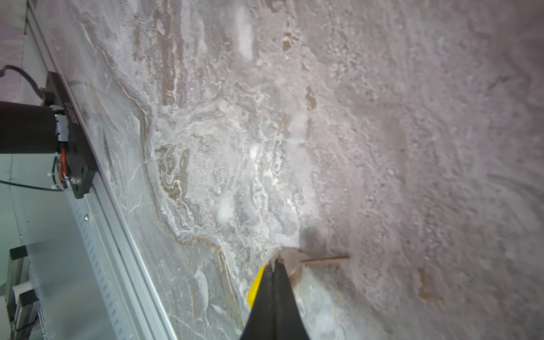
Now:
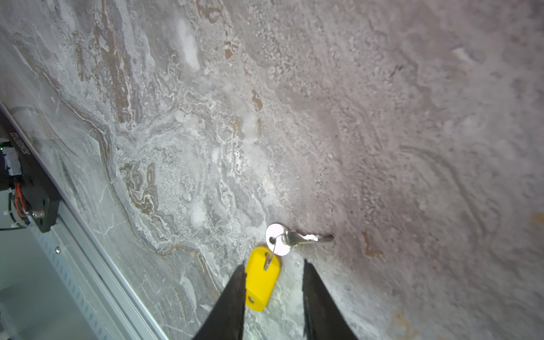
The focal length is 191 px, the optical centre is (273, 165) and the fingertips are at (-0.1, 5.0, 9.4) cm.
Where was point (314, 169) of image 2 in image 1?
[367, 184]
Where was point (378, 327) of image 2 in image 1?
out of view
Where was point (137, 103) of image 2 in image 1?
[182, 88]
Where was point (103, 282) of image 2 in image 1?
[121, 258]
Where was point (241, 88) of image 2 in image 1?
[295, 83]
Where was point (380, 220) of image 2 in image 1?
[446, 260]
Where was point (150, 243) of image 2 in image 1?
[171, 229]
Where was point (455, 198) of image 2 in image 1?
out of view
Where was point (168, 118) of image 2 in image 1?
[210, 106]
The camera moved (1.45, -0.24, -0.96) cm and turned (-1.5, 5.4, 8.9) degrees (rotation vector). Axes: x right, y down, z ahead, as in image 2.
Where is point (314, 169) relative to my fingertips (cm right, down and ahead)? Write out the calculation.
In image 1: (367, 184)
Lens distortion: small
Without the rotation = (367, 184) rotated by (1.5, -5.4, -8.9) degrees = (347, 166)
Parallax in x = 347 - 314 = 33 px
Pixels from centre = 347 - 273 = 74 px
Depth = (focal length * move right - pixels from centre * move ahead) / parallax = (191 * 1.45 - 74 * (-0.96)) / 33 = (276.95 - (-71.04)) / 33 = 347.99 / 33 = 10.5 cm
Right of the camera = (x - centre x) * depth / focal length = (314 - 273) * 10.5 / 191 = 2.3 cm
Down from the camera = (y - centre y) * depth / focal length = (169 - 165) * 10.5 / 191 = 0.2 cm
Offset = (right, down, depth) - fingertips = (2.3, 0.2, 10.5) - (-0.1, 5.0, 9.4) = (2.4, -4.8, 1.1) cm
Between the fingers? no
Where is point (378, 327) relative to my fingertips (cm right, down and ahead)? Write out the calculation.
In image 1: out of view, so can't triangulate
Depth by eye ~ 10.4 cm
Right of the camera ~ 5.7 cm
Down from the camera ~ 8.3 cm
Offset = (right, down, depth) - fingertips = (5.7, 8.3, 10.4) - (-0.1, 5.0, 9.4) = (5.8, 3.3, 1.0) cm
Between the fingers? no
